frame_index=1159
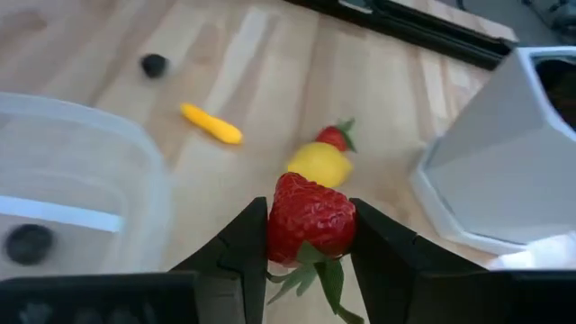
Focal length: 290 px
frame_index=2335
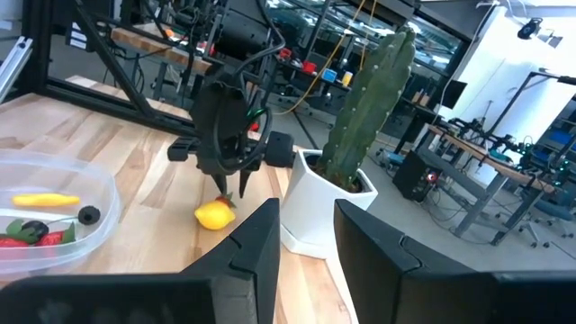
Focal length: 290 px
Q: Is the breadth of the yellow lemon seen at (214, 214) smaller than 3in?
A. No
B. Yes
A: B.
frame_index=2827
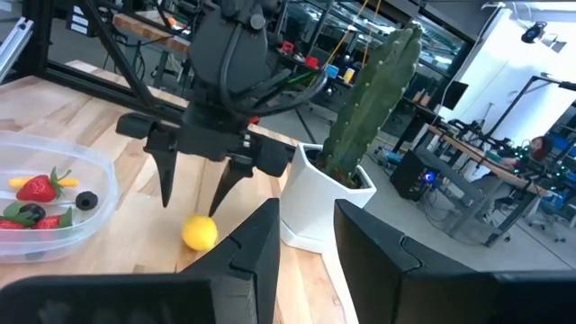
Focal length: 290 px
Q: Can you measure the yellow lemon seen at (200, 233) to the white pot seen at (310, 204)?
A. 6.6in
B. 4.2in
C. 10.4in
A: A.
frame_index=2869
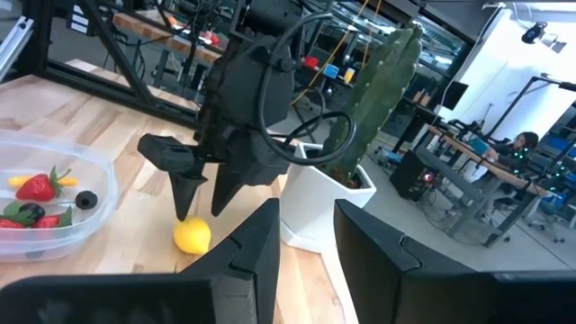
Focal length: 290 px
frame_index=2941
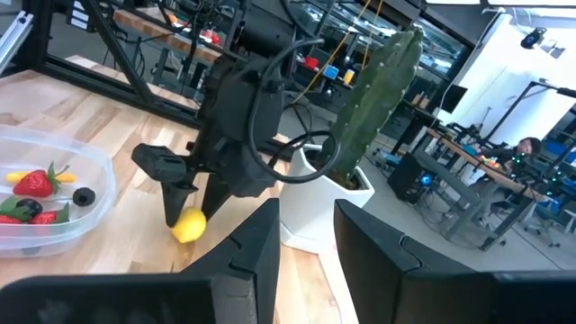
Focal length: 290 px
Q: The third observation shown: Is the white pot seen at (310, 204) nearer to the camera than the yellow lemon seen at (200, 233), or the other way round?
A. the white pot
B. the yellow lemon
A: B.
